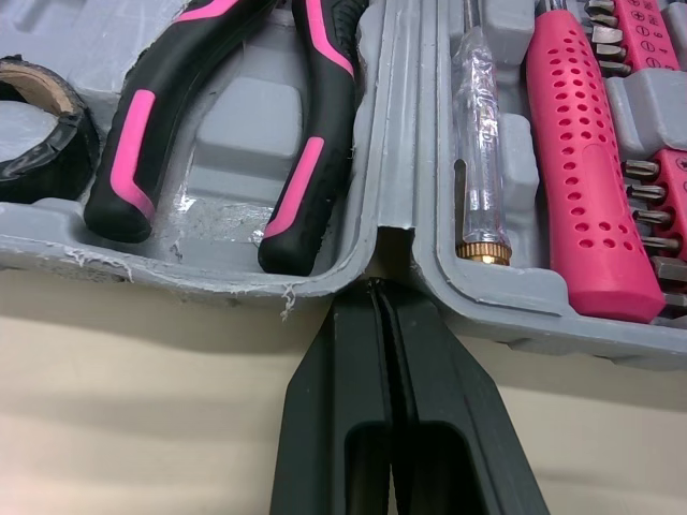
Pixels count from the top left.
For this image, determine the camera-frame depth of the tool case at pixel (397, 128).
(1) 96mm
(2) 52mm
(1)
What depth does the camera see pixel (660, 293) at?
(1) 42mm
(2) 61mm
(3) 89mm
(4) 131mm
(3)
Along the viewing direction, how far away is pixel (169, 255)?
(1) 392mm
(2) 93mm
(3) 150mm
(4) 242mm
(2)
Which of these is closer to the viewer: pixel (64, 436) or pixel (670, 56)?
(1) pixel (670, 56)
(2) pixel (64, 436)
(2)
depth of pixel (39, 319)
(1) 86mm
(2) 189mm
(1)
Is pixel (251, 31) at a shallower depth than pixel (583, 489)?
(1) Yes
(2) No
(2)
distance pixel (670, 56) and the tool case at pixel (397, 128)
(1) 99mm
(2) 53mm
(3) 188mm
(1)
